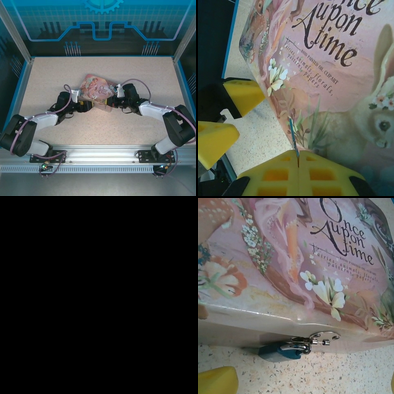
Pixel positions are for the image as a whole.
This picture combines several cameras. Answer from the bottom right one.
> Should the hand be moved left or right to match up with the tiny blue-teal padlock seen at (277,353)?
left
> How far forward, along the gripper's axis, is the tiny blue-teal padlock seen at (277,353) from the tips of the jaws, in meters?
0.034 meters
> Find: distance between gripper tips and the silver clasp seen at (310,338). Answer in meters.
0.029 meters
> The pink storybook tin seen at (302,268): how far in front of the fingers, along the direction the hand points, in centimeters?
4.1 centimeters
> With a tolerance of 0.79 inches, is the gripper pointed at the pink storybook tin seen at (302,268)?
no
